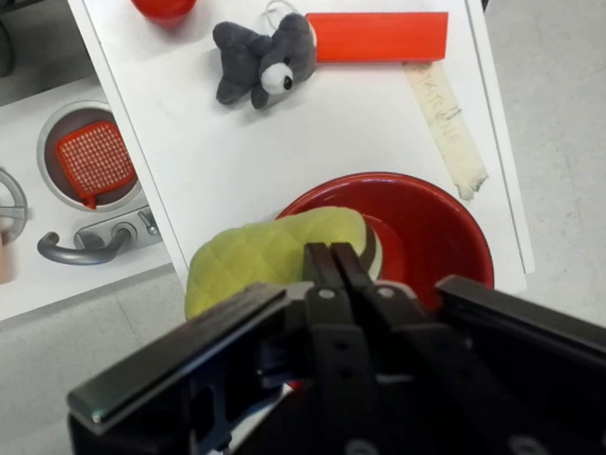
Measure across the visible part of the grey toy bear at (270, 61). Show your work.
Physical size ~ 5.7 cm
Edge pixels: (222, 67), (316, 56)
Size in pixels = sqrt((316 - 222)**2 + (67 - 56)**2) = 95 px
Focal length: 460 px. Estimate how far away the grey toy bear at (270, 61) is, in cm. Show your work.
Distance = focal length * physical size / size in pixels = 460 * 5.7 / 95 = 27.6 cm
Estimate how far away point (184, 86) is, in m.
0.310
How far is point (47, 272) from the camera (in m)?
0.710
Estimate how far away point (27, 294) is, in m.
0.714
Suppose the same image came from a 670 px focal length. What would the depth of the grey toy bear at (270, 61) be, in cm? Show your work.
Distance = focal length * physical size / size in pixels = 670 * 5.7 / 95 = 40.2 cm
